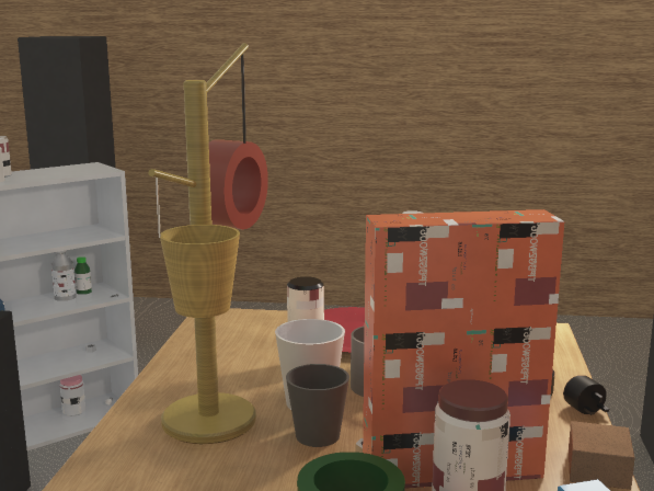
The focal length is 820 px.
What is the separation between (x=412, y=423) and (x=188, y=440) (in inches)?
11.25

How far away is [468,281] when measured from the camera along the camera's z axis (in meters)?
0.849

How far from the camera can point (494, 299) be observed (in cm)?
85.9

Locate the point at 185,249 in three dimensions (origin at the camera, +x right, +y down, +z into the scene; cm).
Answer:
(-15.1, 0.4, 88.2)

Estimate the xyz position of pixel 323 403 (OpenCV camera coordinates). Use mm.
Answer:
(-4, 186, 968)

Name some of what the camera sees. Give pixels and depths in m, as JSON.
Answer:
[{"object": "box", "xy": [459, 328], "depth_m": 0.862}, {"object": "charger", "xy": [585, 395], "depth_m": 1.064}, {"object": "jar", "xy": [471, 446], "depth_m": 0.792}]

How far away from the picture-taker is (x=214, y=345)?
1019 mm

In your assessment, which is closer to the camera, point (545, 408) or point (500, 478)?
point (500, 478)

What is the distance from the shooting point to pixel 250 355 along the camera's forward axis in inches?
49.65

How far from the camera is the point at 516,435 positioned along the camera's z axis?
0.906 m

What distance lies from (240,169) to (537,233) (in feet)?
1.442

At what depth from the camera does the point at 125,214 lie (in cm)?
268.2

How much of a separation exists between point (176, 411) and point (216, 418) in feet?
0.182

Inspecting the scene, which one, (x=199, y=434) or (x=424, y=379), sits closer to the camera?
(x=424, y=379)

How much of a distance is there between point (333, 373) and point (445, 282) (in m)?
0.245

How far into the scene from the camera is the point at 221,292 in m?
0.914

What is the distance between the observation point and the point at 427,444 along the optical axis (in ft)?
2.933

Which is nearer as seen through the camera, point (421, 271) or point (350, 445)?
point (421, 271)
